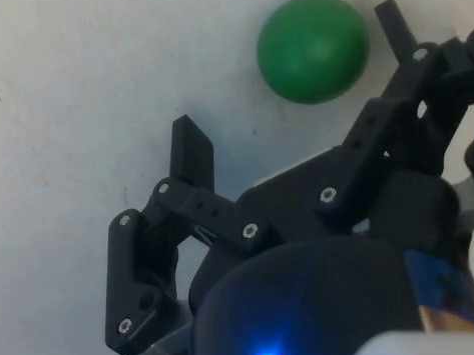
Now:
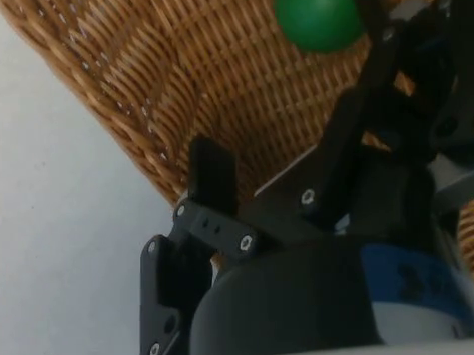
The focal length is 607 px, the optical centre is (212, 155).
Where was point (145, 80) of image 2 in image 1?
out of view
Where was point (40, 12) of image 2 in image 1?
out of view
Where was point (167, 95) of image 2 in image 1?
out of view
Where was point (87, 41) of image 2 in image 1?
out of view
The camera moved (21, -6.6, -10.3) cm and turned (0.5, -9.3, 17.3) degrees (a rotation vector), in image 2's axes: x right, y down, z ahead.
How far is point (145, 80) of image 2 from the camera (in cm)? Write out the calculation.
Match in image 1: out of view, so can't triangulate
Estimated depth ≈ 28.3 cm
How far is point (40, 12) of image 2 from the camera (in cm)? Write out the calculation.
Match in image 1: out of view, so can't triangulate
Estimated depth ≈ 24.6 cm
